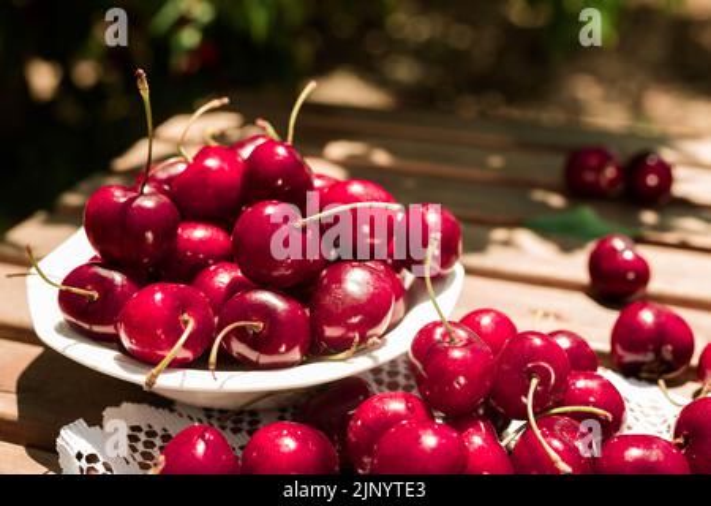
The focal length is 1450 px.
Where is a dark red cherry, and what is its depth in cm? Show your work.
Position in the image: (166, 326)
Edge pixels: (120, 337), (212, 313)
Apparent span = √((212 - 120)² + (337 - 313)²) = 95 px
Real span ≈ 2.7 cm
Distance from the camera = focal length · real span / apparent span = 1450 · 2.7 / 95 = 41.2 cm
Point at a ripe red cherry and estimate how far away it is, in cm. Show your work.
Position in the image: (92, 298)
Edge pixels: (27, 255), (117, 313)
Apparent span = √((117 - 27)² + (313 - 255)²) = 107 px
Real span ≈ 3.1 cm
Distance from the camera = focal length · real span / apparent span = 1450 · 3.1 / 107 = 42.0 cm
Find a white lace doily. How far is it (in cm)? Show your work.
Position in the image: (157, 424)
Edge pixels: (57, 438), (683, 400)
Apparent span = √((683 - 57)² + (438 - 400)²) = 627 px
Real span ≈ 18.4 cm
Distance from the camera = focal length · real span / apparent span = 1450 · 18.4 / 627 = 42.6 cm
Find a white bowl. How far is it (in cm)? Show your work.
Position in the image: (226, 378)
Edge pixels: (37, 331), (406, 350)
Apparent span = √((406 - 37)² + (350 - 331)²) = 369 px
Real span ≈ 10.6 cm
Distance from the camera = focal length · real span / apparent span = 1450 · 10.6 / 369 = 41.7 cm
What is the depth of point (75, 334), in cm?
42.6
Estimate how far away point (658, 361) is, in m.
0.47
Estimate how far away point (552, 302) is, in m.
0.52
